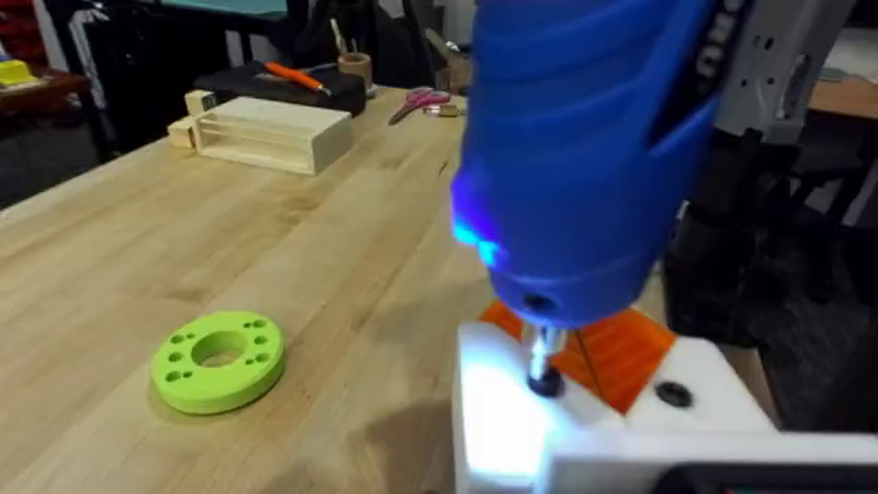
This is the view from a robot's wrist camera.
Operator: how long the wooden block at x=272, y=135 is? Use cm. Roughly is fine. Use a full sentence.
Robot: The span of the wooden block at x=272, y=135 along its longest direction is 21 cm.
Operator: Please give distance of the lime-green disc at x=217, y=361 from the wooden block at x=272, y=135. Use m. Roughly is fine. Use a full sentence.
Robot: As the crow flies, the lime-green disc at x=217, y=361 to the wooden block at x=272, y=135 is 0.37 m.
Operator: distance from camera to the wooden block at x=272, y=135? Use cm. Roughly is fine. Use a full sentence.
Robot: The depth of the wooden block at x=272, y=135 is 65 cm.
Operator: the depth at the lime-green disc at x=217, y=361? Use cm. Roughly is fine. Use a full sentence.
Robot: The lime-green disc at x=217, y=361 lies at roughly 37 cm from the camera.
